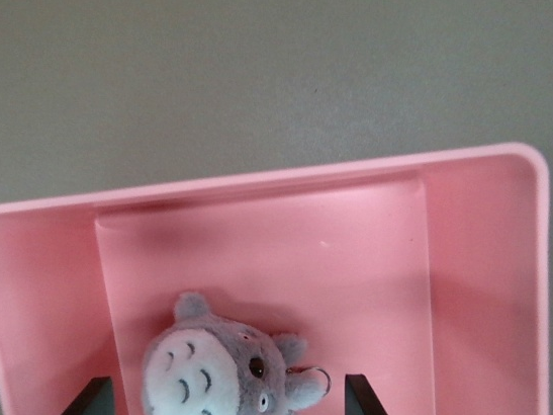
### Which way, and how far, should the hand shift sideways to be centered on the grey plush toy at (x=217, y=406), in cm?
0.8 cm to the left

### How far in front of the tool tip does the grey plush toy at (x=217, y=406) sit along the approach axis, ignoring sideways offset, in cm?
3.3 cm

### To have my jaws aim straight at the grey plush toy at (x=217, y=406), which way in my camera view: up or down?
Down

